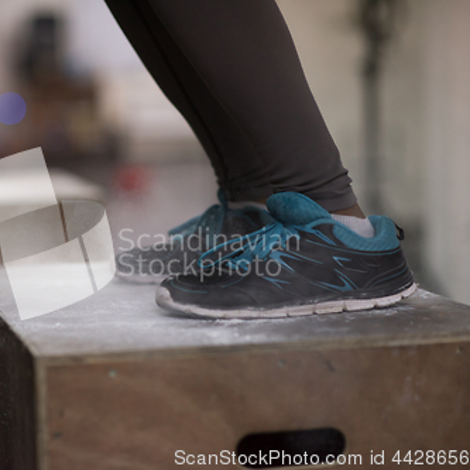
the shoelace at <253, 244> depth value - 46.4 inches
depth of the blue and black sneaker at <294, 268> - 45.4 inches
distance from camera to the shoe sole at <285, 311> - 45.2 inches
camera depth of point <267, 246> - 45.9 inches
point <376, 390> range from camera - 42.2 inches
